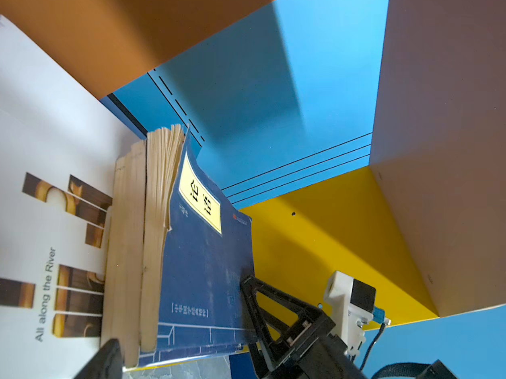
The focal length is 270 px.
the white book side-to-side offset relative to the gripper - Left 94 mm.
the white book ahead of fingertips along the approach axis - 48 mm.
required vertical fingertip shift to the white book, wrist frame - Up 27 mm.
